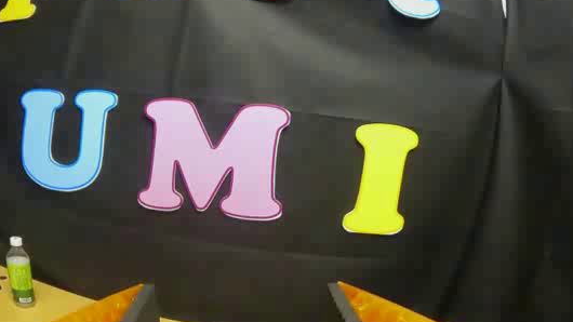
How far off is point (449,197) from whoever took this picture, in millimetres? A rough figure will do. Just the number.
825
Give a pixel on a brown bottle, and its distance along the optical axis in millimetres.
not in the image
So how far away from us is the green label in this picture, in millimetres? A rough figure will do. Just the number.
635
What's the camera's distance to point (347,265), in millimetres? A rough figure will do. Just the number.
820
